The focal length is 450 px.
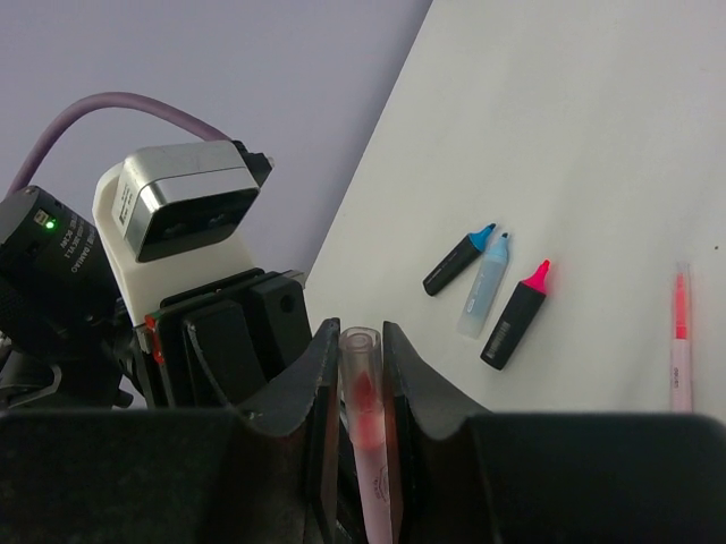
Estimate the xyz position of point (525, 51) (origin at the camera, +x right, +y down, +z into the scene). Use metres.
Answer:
(0.182, -0.259, 0.506)

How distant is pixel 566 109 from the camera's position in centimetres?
42.3

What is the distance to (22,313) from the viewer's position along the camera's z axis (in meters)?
0.20

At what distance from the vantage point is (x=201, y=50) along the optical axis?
0.64 m

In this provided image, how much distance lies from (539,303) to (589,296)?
0.04m

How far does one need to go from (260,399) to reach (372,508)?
0.10 m

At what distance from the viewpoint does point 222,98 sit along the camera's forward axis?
663 millimetres

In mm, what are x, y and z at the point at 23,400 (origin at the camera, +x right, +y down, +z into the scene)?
(-192, 69, 245)

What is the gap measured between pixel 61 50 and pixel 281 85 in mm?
292

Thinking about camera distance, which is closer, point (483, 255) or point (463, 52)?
point (483, 255)

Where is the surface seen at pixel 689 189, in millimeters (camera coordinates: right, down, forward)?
(223, -60, 304)

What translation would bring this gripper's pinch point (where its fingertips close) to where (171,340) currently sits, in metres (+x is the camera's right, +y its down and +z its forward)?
(-0.071, 0.004, 0.016)

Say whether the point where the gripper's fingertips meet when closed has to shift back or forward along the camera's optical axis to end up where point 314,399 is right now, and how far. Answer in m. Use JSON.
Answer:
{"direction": "back", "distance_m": 0.065}

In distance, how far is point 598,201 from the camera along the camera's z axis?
35.8cm

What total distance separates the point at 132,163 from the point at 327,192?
2.093 feet

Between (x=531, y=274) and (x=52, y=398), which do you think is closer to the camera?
(x=52, y=398)

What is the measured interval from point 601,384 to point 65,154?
66.3 centimetres

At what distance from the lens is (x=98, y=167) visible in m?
0.59

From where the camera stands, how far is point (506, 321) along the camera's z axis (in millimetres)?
369

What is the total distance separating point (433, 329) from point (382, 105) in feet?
1.65

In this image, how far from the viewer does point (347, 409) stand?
0.453 ft

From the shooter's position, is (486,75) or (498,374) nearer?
(498,374)

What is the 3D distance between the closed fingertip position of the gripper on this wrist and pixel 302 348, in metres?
0.05

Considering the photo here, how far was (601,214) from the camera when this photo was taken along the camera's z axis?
351 mm

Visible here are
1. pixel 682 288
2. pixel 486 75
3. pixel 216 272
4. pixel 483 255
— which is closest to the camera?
pixel 216 272

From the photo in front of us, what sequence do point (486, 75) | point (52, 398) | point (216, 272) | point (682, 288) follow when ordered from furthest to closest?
point (486, 75)
point (682, 288)
point (52, 398)
point (216, 272)

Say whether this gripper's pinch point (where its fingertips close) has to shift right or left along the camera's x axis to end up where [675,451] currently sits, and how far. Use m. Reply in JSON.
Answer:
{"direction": "right", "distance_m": 0.024}
